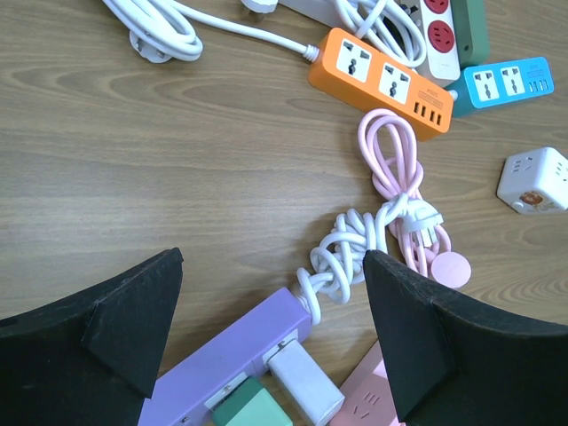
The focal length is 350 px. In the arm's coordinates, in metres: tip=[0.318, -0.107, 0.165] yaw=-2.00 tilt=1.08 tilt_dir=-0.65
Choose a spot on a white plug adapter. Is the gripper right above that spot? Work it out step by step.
White plug adapter: at (533, 185)
Going straight down, the gripper lands at: (211, 263)
Error right in the image ≈ 0.348 m
Error up in the image ≈ 0.083 m
Image right, in the arm's axes = (cos(yaw), sin(yaw)) = (cos(-2.00), sin(-2.00)) = (-0.416, -0.909)
Image up, in the arm's axes = (-sin(yaw), cos(yaw)) = (0.909, -0.416)
Move = error right × image right + error up × image up = 0.348 × (-0.416, -0.909) + 0.083 × (0.909, -0.416) = (-0.069, -0.351) m
Target = tip + move = (0.318, -0.107) + (-0.069, -0.351) = (0.249, -0.458) m
Length of the move = √((-0.069)² + (-0.351)²) = 0.358 m
Lined up (within 0.02 m)? 0.358 ≥ 0.02, so no
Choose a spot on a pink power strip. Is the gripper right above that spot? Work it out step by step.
Pink power strip: at (369, 404)
Going straight down, the gripper lands at: (211, 263)
Error right in the image ≈ 0.134 m
Error up in the image ≈ -0.123 m
Image right, in the arm's axes = (cos(yaw), sin(yaw)) = (cos(-2.00), sin(-2.00)) = (-0.416, -0.909)
Image up, in the arm's axes = (-sin(yaw), cos(yaw)) = (0.909, -0.416)
Move = error right × image right + error up × image up = 0.134 × (-0.416, -0.909) + (-0.123) × (0.909, -0.416) = (-0.168, -0.071) m
Target = tip + move = (0.318, -0.107) + (-0.168, -0.071) = (0.150, -0.178) m
Length of the move = √((-0.168)² + (-0.071)²) = 0.182 m
Lined up (within 0.02 m)? 0.182 ≥ 0.02, so no
